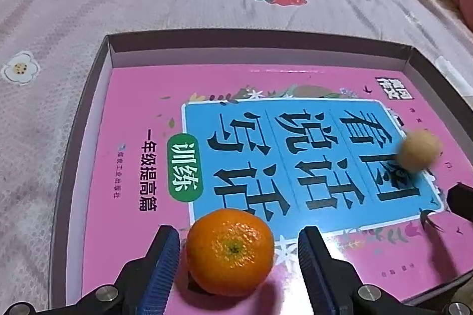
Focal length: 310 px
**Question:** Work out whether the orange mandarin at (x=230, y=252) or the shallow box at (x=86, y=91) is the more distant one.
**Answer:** shallow box

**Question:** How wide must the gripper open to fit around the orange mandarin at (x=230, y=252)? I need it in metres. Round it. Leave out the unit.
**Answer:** 0.04

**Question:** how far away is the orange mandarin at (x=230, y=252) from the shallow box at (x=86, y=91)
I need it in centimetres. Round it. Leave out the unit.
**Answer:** 14

